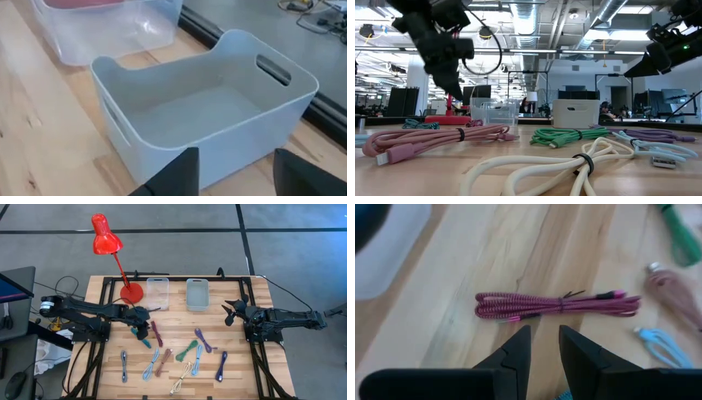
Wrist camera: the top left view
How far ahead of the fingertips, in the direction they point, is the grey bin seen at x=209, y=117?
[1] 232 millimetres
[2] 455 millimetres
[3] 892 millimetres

1

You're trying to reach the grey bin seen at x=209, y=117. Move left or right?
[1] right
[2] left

2

